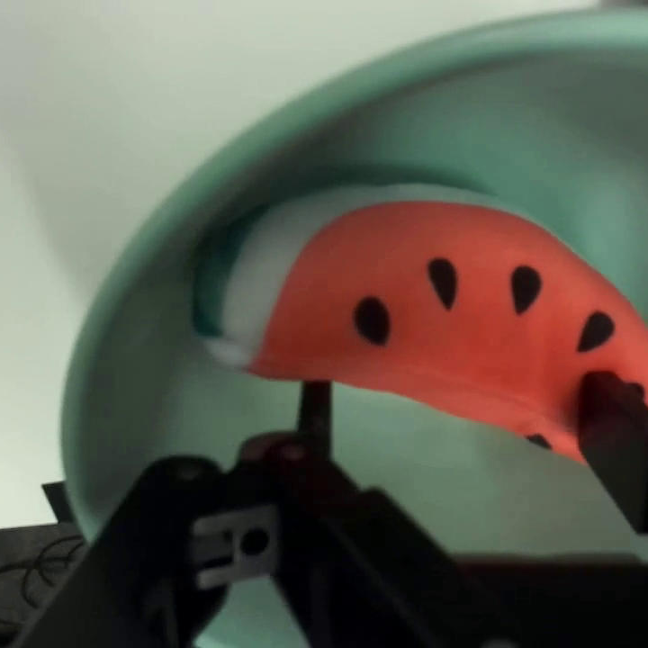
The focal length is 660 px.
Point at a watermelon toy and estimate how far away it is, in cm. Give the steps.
Position in the image: (385, 289)
Edge pixels: (427, 403), (481, 195)
Size in pixels = sqrt((481 - 427)^2 + (403 - 195)^2) = 215 px
True size ≈ 5.0 cm
Distance from the camera = focal length * true size / size in pixels = 660 * 5.0 / 215 = 15.3 cm
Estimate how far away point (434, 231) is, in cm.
14.5
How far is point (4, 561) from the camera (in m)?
1.366
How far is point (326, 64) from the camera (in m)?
0.163
